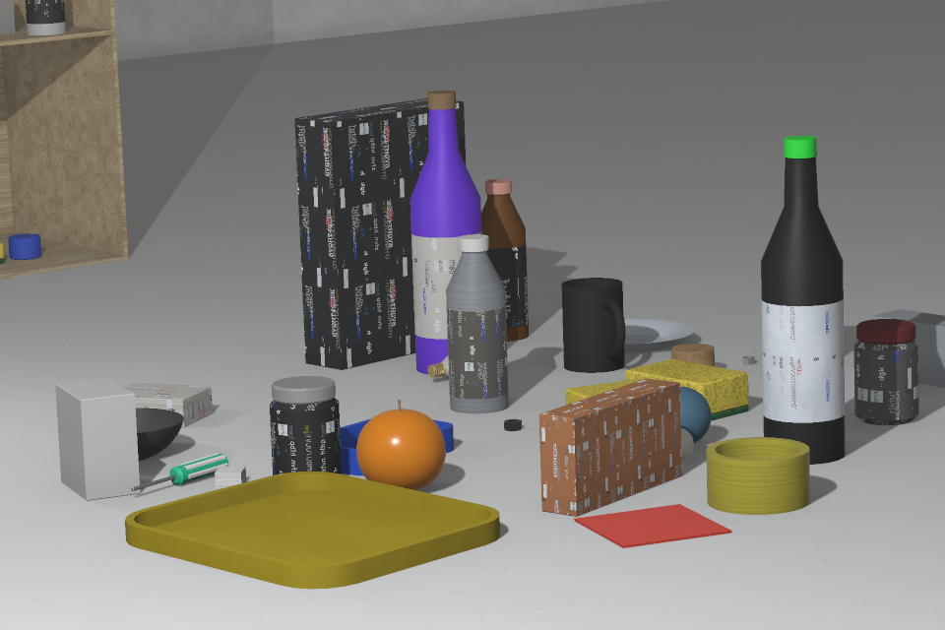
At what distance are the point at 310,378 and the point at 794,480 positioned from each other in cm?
47.0

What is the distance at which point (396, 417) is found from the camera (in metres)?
2.789

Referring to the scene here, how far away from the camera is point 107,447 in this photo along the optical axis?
2821 millimetres

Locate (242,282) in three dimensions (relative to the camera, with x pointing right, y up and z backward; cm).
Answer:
(-29.1, 4.2, -390.4)

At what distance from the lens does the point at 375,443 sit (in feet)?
9.118

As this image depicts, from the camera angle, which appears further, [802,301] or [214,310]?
[214,310]

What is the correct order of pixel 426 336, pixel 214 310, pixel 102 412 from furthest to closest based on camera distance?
pixel 214 310 > pixel 426 336 > pixel 102 412

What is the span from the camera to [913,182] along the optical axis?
4526mm

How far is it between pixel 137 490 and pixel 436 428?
28.5 cm

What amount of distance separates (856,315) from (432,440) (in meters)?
0.915

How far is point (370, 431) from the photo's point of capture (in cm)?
278.8

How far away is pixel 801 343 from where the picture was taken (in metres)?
2.844

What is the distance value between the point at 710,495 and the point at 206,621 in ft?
1.705

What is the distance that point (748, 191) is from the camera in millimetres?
4495

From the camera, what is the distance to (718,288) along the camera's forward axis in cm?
374.9

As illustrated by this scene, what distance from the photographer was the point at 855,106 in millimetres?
5399

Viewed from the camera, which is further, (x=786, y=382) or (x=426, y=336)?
(x=426, y=336)

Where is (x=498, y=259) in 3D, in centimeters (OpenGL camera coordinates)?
(2.9, 6.2, -345.8)

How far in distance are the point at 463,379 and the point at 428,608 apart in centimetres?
69.6

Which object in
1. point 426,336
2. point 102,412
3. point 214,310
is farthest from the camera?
point 214,310

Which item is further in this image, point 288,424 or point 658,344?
point 658,344

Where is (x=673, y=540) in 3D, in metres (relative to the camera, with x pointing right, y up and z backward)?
(0.171, -0.192, -2.617)

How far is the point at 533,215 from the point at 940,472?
1.595 m
